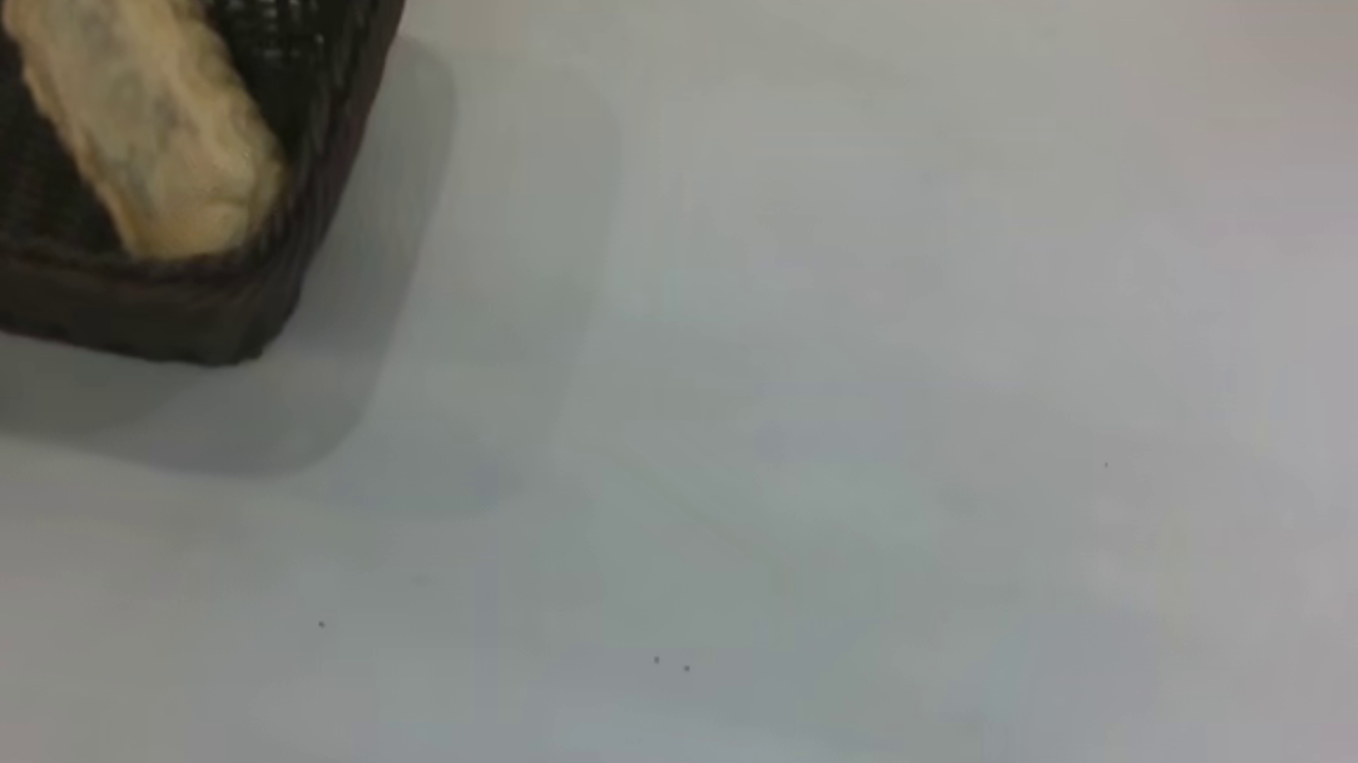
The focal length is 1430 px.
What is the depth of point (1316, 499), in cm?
48.8
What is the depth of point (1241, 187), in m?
0.545
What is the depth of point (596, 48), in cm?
55.9
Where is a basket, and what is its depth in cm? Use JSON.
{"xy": [83, 296], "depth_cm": 39.9}
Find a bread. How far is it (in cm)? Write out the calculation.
Location: (140, 107)
Opposite edges: (63, 148), (228, 51)
Span in the image = √((228 − 63)² + (148 − 51)²) = 191 px
Physical span ≈ 6.4 cm
Distance from the camera = focal length × physical span / span in the image = 1430 × 6.4 / 191 = 47.9 cm
